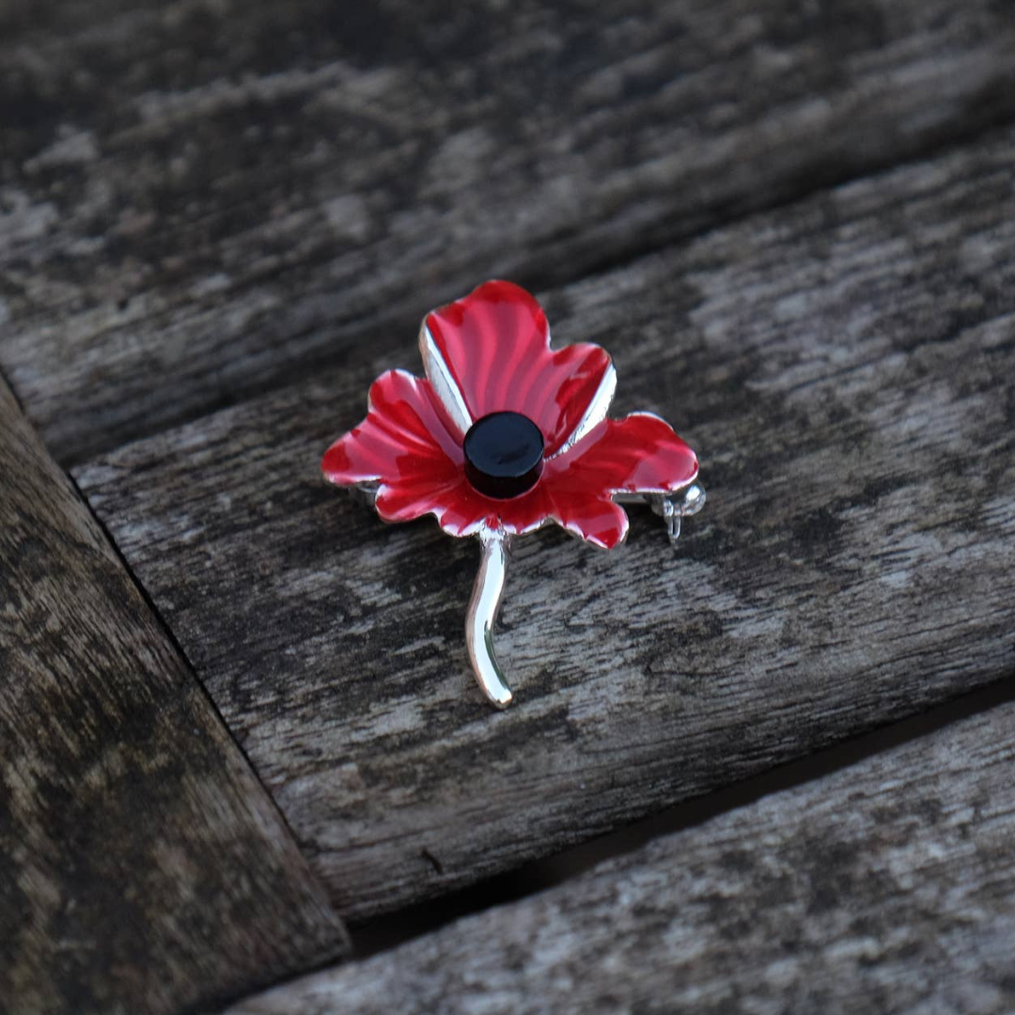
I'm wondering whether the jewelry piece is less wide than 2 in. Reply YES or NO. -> YES
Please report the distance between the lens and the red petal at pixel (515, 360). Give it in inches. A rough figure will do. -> 6 in
